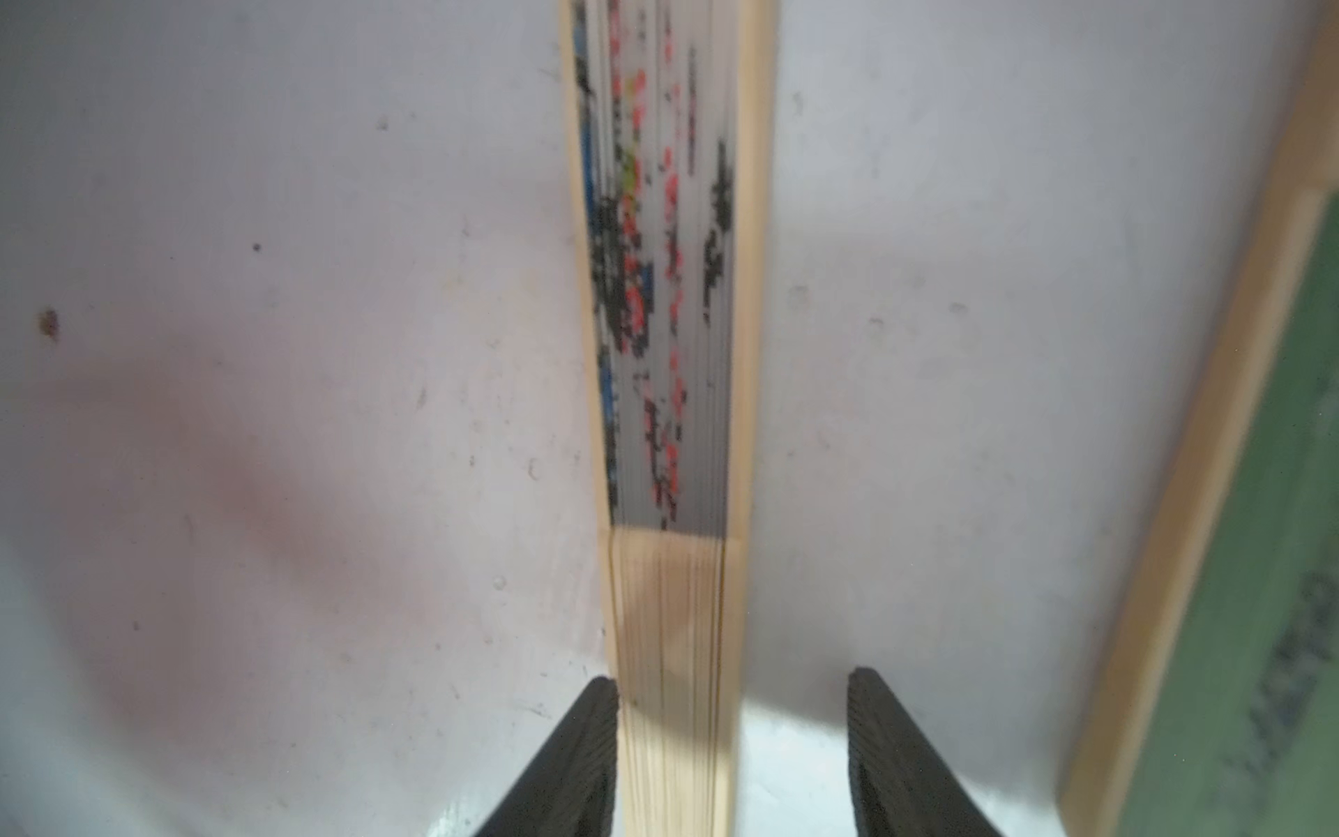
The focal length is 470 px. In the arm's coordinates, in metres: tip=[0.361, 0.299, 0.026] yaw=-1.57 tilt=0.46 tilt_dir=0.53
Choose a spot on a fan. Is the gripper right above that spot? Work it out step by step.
Fan: at (674, 615)
Where the gripper would land: (689, 676)
Gap right in the picture ≈ -0.003 m
Gap up in the picture ≈ 0.013 m
Picture right, in the arm's axes = (cos(yaw), sin(yaw)) = (cos(-1.57), sin(-1.57)) = (0.001, -1.000)
Picture up, in the arm's axes = (-sin(yaw), cos(yaw)) = (1.000, 0.001)
Move = gap right * picture right + gap up * picture up = -0.003 * (0.001, -1.000) + 0.013 * (1.000, 0.001) = (0.013, 0.003) m
Goal = tip + move = (0.361, 0.299) + (0.013, 0.003) = (0.374, 0.302) m
Length of the move = sqrt(0.013^2 + 0.003^2) = 0.013 m
Lined up (within 0.02 m)? 0.013 < 0.02, so yes
